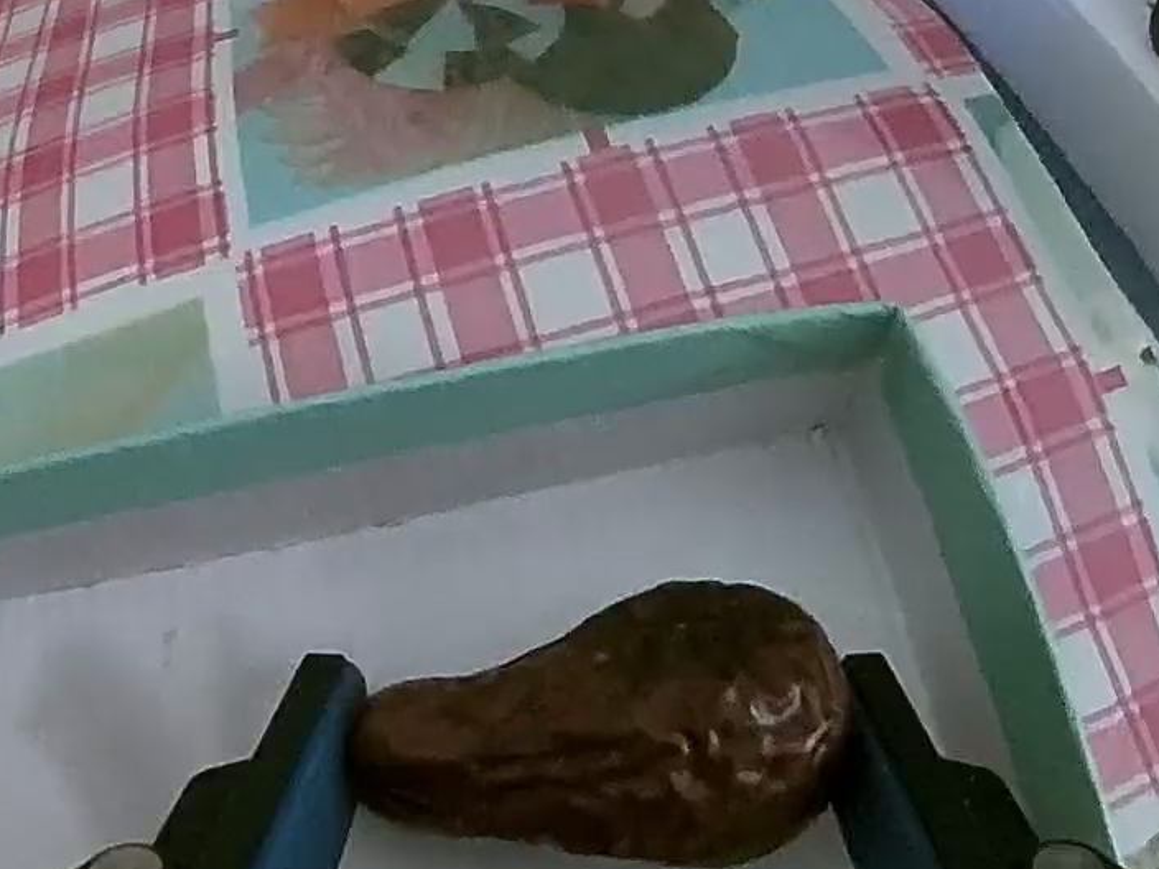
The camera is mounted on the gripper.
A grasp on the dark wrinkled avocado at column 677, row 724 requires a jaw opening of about 27mm.
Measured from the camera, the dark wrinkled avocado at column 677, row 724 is 97mm away.
